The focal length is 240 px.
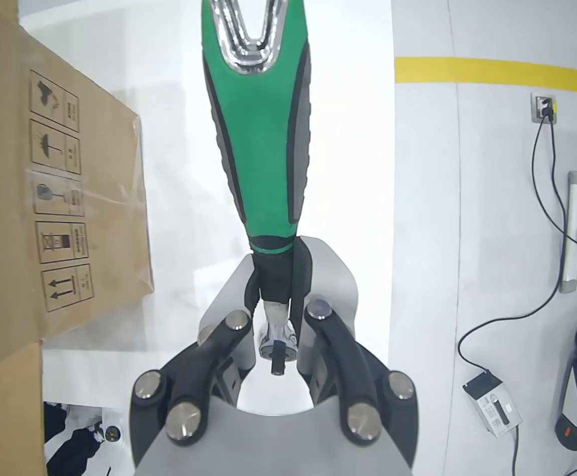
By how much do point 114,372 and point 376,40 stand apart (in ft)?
1.89

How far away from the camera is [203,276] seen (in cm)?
32.2

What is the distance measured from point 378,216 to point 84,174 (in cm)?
32.4

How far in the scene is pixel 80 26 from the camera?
0.30m

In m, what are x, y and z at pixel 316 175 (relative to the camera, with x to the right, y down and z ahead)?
(0.034, -0.074, 0.311)

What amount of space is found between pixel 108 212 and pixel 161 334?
0.592 ft

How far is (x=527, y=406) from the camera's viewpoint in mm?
883

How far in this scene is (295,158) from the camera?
3.01 inches

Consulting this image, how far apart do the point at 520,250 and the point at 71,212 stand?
126.0 centimetres

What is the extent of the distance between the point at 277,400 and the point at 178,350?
0.506 ft

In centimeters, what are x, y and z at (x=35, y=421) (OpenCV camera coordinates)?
(-20.4, 14.7, 16.9)

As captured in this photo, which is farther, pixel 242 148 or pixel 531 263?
pixel 531 263

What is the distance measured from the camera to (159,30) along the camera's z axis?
0.30 m

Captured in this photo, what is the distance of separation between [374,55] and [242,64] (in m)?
0.33

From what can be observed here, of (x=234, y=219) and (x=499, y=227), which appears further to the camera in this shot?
(x=499, y=227)

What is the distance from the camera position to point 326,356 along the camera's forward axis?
0.246 ft

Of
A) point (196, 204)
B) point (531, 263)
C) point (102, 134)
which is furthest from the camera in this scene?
point (531, 263)

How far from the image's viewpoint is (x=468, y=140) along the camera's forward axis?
2.868 ft

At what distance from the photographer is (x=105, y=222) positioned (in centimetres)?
24.8

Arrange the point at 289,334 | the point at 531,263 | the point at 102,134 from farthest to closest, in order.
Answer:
the point at 531,263, the point at 102,134, the point at 289,334

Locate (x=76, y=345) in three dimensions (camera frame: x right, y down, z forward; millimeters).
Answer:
(-308, 157, 332)

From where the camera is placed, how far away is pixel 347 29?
299 mm

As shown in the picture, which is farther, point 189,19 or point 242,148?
point 189,19
